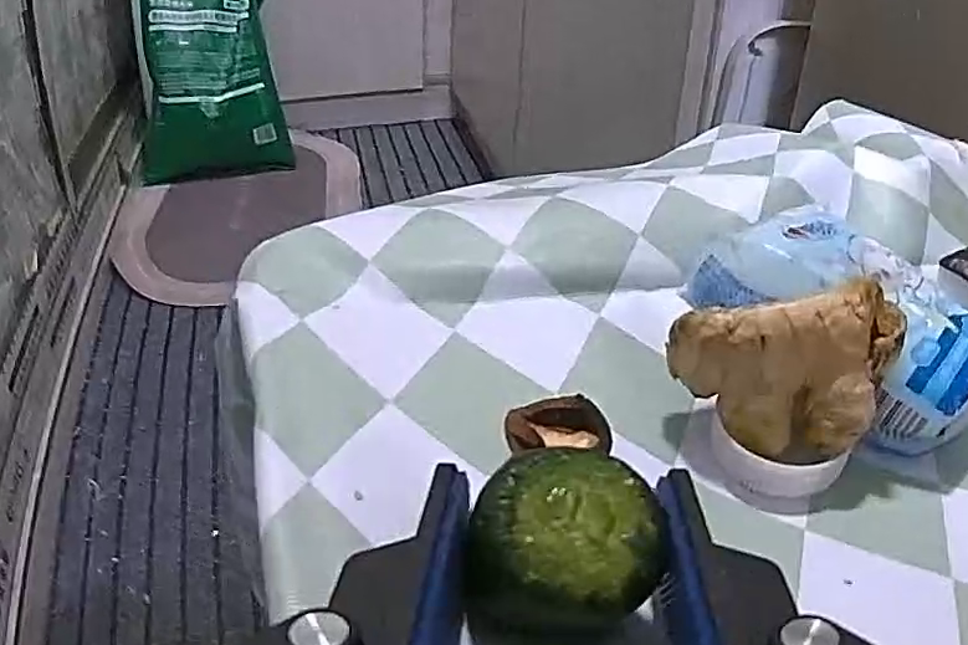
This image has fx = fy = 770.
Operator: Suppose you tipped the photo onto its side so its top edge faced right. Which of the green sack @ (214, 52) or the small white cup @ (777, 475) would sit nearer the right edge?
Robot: the green sack
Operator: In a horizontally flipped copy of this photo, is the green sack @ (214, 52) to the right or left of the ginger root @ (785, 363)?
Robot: right
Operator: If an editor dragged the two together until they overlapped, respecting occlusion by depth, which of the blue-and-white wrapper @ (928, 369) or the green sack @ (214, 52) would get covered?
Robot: the green sack
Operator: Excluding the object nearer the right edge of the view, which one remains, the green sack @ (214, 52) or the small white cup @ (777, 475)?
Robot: the green sack
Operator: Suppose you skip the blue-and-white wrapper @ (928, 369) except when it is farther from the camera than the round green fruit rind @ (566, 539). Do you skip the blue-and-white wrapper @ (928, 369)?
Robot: no
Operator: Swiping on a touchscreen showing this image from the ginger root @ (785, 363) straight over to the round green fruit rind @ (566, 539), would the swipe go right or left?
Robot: left
